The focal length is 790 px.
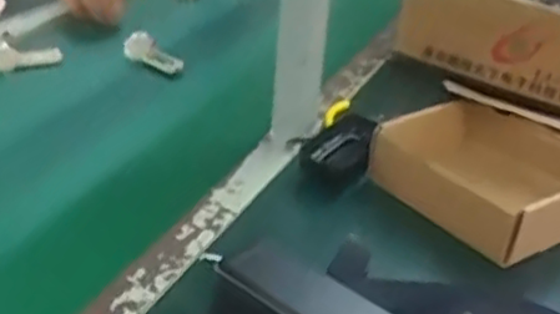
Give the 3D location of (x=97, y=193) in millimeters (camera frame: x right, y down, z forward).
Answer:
(-161, 33, 694)

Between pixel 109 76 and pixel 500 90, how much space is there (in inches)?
17.96

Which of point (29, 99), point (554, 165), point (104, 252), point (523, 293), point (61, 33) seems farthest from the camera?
point (61, 33)

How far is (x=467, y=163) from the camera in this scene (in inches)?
31.08

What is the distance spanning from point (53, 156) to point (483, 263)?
39.9 centimetres

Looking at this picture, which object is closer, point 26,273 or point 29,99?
point 26,273

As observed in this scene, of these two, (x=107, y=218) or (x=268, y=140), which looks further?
(x=268, y=140)

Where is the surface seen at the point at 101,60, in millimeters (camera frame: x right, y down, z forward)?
(-220, -119, 963)

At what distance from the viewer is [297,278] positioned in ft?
1.855

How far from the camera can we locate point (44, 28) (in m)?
1.050

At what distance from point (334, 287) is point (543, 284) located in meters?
0.182

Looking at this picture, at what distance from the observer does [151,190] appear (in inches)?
28.28

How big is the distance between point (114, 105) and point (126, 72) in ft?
0.305

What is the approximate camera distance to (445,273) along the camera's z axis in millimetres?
622

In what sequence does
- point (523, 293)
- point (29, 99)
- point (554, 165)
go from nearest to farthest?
1. point (523, 293)
2. point (554, 165)
3. point (29, 99)

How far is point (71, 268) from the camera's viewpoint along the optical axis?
657 mm

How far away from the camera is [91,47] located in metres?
1.001

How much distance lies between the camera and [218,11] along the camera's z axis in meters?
1.191

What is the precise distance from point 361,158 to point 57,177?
0.283m

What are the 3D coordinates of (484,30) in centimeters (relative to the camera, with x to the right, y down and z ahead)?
(24.6, -15.3, 97.7)

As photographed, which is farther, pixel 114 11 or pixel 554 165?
pixel 114 11

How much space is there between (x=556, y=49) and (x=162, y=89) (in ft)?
1.402

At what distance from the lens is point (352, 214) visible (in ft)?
2.308
